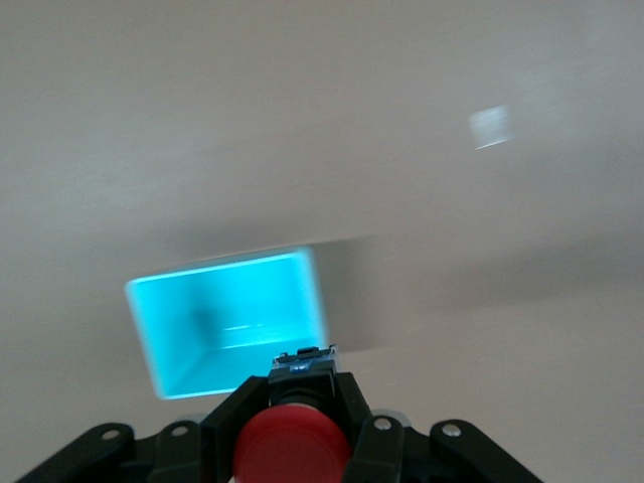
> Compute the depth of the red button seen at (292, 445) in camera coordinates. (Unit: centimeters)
11.7 centimeters
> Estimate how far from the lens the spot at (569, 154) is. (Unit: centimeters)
32.4 centimeters
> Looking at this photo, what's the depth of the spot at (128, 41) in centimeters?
33.8 centimeters
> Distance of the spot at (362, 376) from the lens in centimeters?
38.2 centimeters
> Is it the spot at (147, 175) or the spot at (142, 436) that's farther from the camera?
The spot at (147, 175)
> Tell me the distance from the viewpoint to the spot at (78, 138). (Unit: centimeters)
36.0 centimeters
